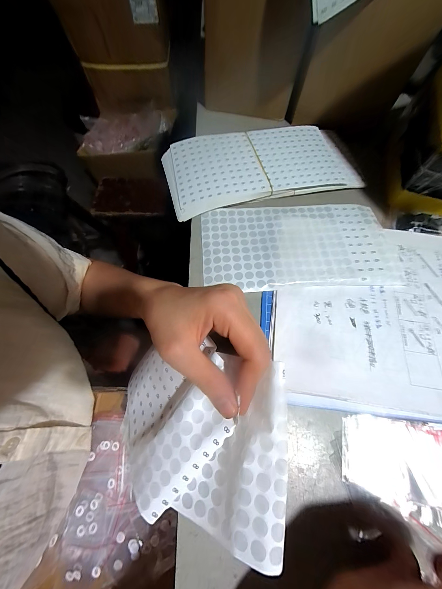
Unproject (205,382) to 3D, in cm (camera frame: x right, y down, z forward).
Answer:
(-1.1, 6.5, 15.8)

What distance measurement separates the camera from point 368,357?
0.214m

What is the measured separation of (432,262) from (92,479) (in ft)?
1.663

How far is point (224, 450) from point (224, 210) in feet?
0.862

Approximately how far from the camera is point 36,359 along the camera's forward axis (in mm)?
220

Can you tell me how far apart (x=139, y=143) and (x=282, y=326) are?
0.869 metres

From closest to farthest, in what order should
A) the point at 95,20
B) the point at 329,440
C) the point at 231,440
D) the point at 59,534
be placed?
the point at 231,440 → the point at 329,440 → the point at 59,534 → the point at 95,20

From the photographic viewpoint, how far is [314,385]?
0.201 meters

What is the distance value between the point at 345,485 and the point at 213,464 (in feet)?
0.369

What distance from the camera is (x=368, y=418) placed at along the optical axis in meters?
0.195

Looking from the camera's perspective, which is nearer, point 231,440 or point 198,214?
point 231,440

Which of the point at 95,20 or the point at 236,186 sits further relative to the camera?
the point at 95,20

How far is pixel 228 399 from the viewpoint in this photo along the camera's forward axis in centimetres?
15.9

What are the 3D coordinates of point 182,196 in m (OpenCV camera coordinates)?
(-0.052, -0.132, 0.289)

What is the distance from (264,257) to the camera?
0.252 m

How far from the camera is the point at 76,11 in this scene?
872mm

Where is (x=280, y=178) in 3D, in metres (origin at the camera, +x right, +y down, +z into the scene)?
(0.080, -0.156, 0.289)

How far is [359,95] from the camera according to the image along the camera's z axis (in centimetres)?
30.3

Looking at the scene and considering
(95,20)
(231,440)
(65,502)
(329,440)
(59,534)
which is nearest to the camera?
(231,440)

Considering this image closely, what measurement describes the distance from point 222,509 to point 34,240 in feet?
1.107

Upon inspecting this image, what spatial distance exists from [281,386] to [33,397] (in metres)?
0.250

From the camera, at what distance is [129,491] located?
0.275 m
